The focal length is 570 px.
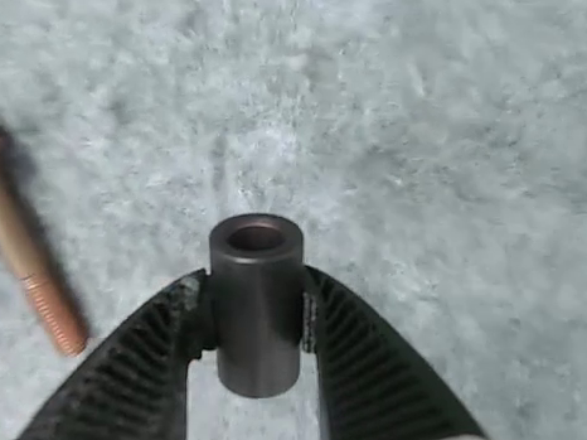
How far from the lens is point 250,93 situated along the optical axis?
0.508 ft

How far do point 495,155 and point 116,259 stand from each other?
0.375 feet

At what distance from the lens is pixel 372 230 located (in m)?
0.17

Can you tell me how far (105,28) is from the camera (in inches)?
5.82

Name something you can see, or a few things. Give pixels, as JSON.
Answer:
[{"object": "black sleeve", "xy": [257, 243]}]

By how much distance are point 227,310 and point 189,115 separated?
2.43 inches

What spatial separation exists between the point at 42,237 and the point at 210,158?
5.5 centimetres

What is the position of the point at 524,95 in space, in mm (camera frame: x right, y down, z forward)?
(64, -35, 158)

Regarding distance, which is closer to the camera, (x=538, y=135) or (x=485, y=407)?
(x=538, y=135)

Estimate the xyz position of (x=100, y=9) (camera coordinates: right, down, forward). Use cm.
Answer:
(-5.0, -5.4, 14.6)

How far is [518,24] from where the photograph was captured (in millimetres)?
152

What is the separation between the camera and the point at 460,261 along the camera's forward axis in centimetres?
17.5

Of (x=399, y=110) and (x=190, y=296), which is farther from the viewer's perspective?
(x=399, y=110)

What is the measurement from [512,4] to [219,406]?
0.487ft

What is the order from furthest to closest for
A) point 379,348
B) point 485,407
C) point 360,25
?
point 485,407 > point 360,25 > point 379,348

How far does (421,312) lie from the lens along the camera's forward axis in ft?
0.59

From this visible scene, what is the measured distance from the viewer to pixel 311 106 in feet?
0.51

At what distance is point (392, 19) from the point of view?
15.0cm
